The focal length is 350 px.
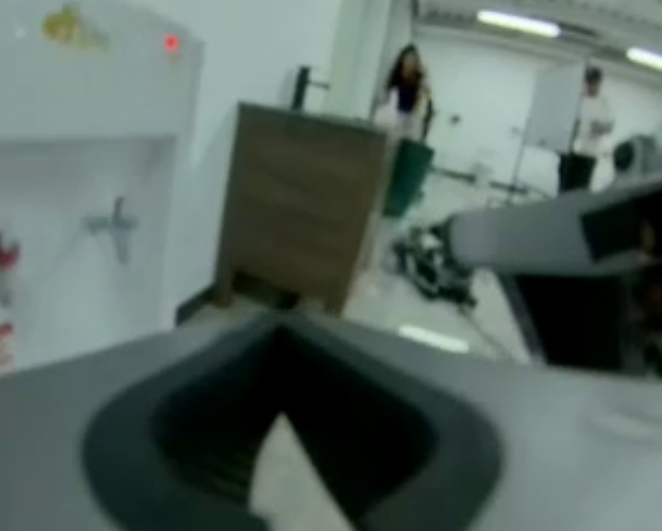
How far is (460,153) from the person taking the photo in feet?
15.96

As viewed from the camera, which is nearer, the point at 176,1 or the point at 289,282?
the point at 176,1

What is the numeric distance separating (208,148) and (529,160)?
4.96 metres

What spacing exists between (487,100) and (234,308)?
188.94 inches

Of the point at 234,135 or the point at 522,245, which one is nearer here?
the point at 522,245

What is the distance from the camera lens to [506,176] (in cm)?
484.7

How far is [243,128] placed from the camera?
0.95m

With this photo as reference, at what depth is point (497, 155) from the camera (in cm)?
475.9

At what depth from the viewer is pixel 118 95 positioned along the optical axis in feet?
0.69

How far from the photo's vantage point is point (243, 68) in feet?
2.87

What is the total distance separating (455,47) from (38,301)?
17.904 feet

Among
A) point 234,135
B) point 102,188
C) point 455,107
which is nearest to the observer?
point 102,188

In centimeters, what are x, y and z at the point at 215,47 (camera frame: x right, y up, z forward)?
(-28.7, 53.7, 71.9)

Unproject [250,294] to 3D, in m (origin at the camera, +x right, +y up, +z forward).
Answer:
(-0.307, -0.119, 1.366)

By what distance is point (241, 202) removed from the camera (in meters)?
1.05

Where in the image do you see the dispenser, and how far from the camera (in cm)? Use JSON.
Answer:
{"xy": [33, 174], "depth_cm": 19.6}

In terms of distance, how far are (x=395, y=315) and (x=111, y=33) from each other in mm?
1441

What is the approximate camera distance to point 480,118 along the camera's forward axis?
15.079 ft
